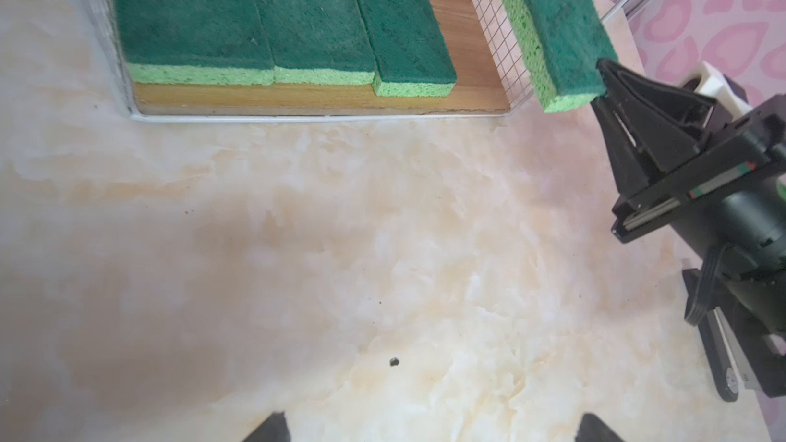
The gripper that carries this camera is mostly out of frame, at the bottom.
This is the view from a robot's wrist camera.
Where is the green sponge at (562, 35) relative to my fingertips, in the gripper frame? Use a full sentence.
The gripper should go 87 millimeters right, 109 millimeters up and 176 millimeters forward.
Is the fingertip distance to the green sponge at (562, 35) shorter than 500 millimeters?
Yes
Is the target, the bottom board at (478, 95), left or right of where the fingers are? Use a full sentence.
With respect to the fingers, the bottom board at (478, 95) is located on the right.
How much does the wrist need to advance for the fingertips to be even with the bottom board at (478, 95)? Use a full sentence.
In the pointing direction, the distance still to close between the jaws and the bottom board at (478, 95) is 270 millimeters.
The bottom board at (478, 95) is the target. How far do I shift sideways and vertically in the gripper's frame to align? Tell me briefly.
You'd move 51 millimeters right and 72 millimeters up.
